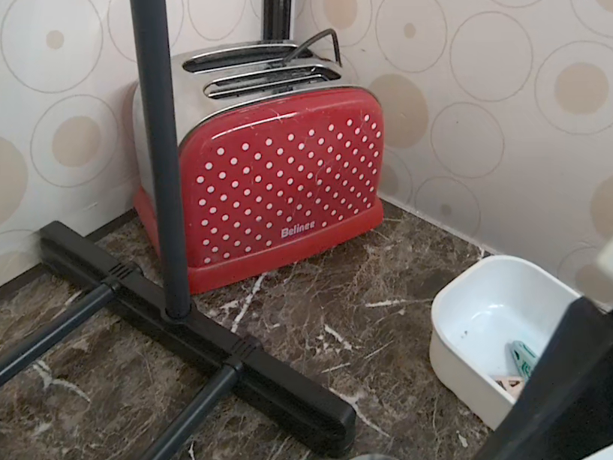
(1) How far from the camera would you say the white tray @ (477,297) is (inches)? Just the number.
Solution: 22
(2) How far off is the spot at (64,214) from whoever took this picture (inches)? Just the number.
Solution: 25
(3) quick q: the spot at (85,437) farther from cam than the spot at (187,64)?
Solution: no
(4) the depth at the spot at (226,412) (inches)? Just the number.
Solution: 18
